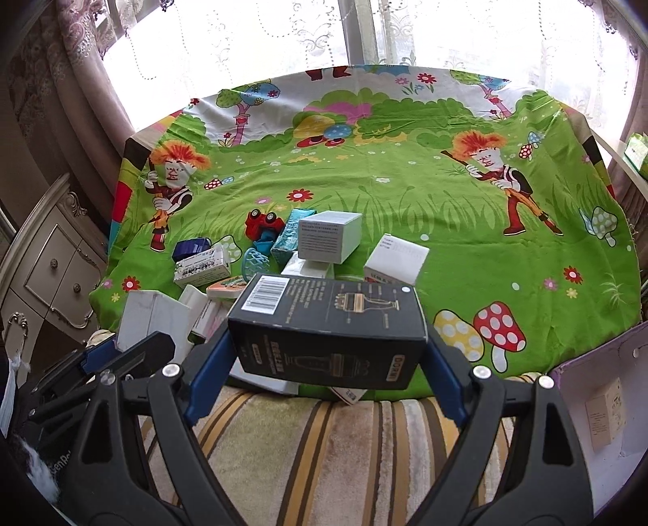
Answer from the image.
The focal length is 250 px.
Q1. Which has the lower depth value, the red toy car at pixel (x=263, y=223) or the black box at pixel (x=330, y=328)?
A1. Between the red toy car at pixel (x=263, y=223) and the black box at pixel (x=330, y=328), the one closer to the camera is the black box.

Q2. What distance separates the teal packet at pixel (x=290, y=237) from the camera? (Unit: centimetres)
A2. The depth of the teal packet at pixel (x=290, y=237) is 26.9 cm.

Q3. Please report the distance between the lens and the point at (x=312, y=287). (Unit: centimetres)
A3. The point at (x=312, y=287) has a depth from the camera of 11.6 cm.

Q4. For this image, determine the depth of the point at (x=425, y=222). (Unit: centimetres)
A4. The distance from the camera to the point at (x=425, y=222) is 28.8 cm.

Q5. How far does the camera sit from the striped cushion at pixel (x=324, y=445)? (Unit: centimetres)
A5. In camera coordinates, the striped cushion at pixel (x=324, y=445) has a depth of 11.5 cm.

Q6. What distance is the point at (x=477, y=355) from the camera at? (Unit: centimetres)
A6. The camera sees the point at (x=477, y=355) at a depth of 18.1 cm.

